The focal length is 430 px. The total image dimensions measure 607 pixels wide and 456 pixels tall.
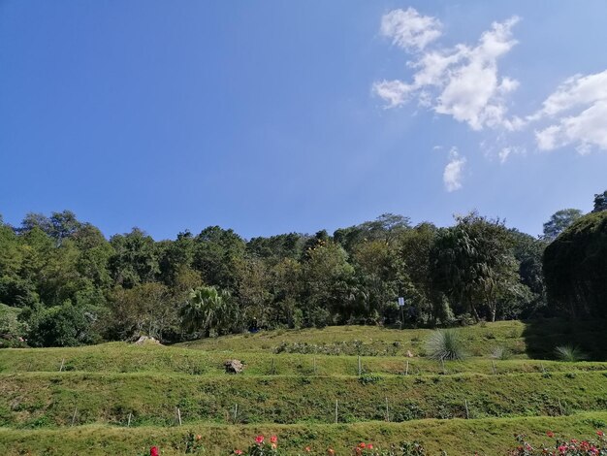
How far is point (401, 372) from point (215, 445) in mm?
11583

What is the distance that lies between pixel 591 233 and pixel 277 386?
32.4 metres

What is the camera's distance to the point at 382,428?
1504cm

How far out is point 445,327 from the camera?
123 feet

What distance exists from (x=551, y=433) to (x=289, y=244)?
65.9m

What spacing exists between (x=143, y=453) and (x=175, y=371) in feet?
33.4

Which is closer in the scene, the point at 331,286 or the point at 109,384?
the point at 109,384

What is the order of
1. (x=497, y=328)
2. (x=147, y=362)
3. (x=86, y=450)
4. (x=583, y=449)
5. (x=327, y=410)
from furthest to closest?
1. (x=497, y=328)
2. (x=147, y=362)
3. (x=327, y=410)
4. (x=86, y=450)
5. (x=583, y=449)

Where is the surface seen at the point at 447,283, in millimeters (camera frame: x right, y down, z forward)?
(13603, 5267, 40969)

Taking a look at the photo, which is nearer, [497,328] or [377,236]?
[497,328]

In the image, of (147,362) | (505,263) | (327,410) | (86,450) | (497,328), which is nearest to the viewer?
(86,450)

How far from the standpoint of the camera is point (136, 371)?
2322 cm

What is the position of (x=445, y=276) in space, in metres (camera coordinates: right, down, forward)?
(13.45, 4.64, 41.06)

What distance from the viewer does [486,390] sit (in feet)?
62.0

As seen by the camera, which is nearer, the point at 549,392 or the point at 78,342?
the point at 549,392

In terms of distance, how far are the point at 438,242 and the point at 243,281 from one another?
21.9m

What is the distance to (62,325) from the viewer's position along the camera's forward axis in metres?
33.3

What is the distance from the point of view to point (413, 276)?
1791 inches

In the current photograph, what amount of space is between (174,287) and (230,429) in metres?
40.8

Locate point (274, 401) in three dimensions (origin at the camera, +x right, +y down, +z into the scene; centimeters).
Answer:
(-121, 733, 1836)

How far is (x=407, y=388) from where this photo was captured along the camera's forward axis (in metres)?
19.1

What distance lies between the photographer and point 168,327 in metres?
48.0

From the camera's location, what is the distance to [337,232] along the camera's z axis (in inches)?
3071
